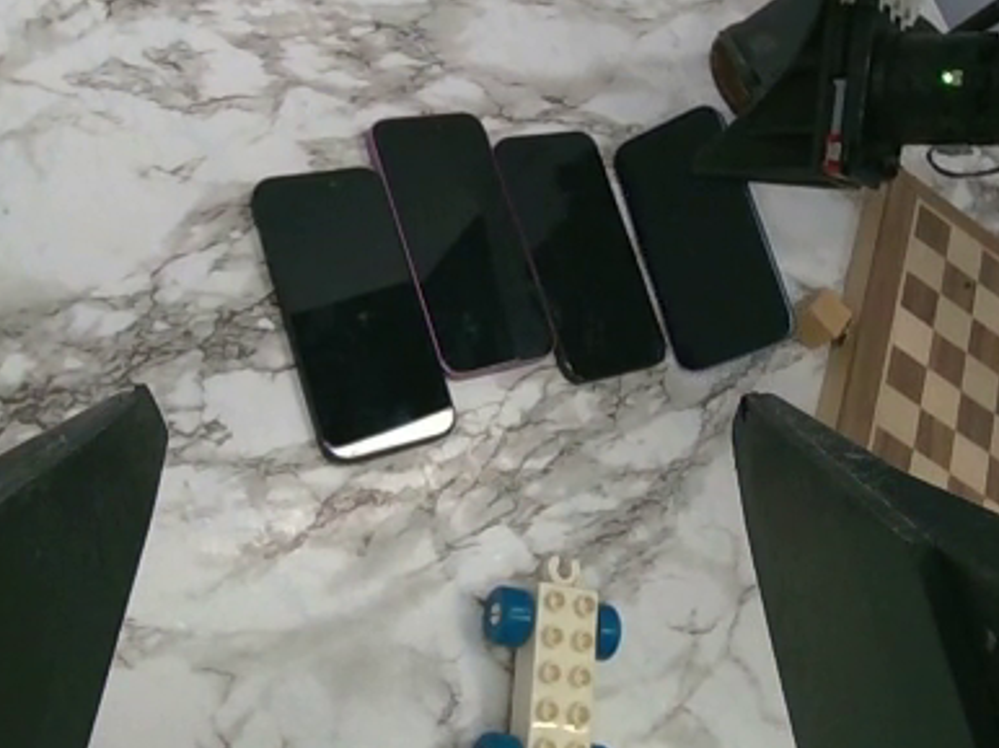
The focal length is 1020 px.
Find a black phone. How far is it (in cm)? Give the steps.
Pixel: (707, 254)
Edges: (664, 125), (741, 356)
Size in the image = √((741 − 664)² + (356 − 125)²) = 243 px
Real size ≈ 15.2 cm
Depth = focal length × real size ÷ size in the image = 1020 × 15.2 ÷ 243 = 63.8 cm
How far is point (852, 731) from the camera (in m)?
0.103
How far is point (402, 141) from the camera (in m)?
0.546
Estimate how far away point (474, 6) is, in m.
0.619
